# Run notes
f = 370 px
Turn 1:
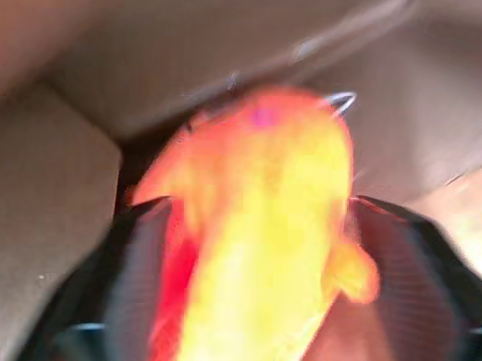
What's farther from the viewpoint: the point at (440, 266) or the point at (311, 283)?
The point at (311, 283).

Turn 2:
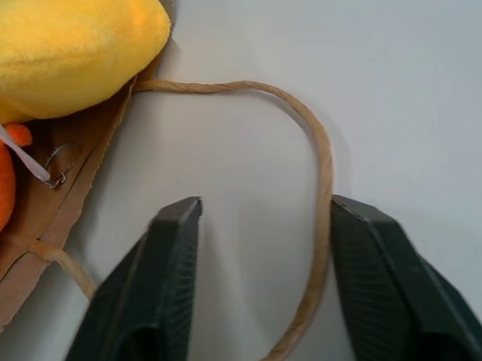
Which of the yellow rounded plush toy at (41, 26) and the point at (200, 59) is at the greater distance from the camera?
The point at (200, 59).

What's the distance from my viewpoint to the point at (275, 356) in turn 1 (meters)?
0.093 m.

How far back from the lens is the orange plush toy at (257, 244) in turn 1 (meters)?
0.098 m.

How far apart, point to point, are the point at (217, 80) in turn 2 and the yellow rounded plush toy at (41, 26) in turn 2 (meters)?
0.062 m.

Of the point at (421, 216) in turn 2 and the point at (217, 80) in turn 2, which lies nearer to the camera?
The point at (421, 216) in turn 2.

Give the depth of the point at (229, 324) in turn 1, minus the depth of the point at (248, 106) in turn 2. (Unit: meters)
-0.036 m.

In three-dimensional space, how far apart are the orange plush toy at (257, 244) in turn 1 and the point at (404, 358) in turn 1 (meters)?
0.042 m.

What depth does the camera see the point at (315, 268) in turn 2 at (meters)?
0.093 m.

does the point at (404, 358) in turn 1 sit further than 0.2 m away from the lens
Nope.

